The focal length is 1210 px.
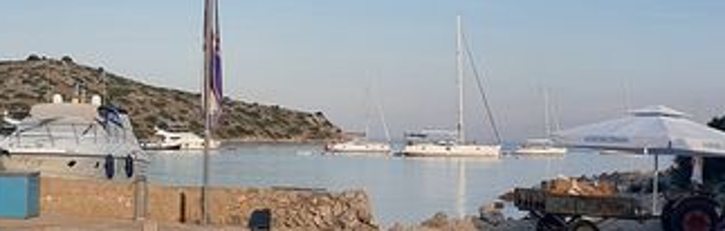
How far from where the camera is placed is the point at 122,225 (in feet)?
74.3

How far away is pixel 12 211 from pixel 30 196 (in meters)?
0.48

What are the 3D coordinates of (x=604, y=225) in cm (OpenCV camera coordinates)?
(457, 210, 2374)

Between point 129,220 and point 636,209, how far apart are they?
952 cm

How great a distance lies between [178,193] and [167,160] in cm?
5508

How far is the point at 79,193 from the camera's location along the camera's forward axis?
78.8 feet

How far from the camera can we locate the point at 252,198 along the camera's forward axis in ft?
77.4

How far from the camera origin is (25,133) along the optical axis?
104 ft

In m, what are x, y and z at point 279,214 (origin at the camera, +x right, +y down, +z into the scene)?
(-1.63, 1.93, 23.64)

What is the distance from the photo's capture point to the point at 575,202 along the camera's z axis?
792 inches

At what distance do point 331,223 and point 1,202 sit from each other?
21.3ft

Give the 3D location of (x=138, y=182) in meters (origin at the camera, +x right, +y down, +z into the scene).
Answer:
(-4.32, 1.29, 23.07)

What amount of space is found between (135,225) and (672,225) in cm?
956

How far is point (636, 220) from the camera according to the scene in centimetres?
2191

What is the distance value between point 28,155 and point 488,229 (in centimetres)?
1301

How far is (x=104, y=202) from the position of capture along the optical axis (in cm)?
2386

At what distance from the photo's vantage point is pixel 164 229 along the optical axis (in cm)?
2163

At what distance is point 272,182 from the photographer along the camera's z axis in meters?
52.6
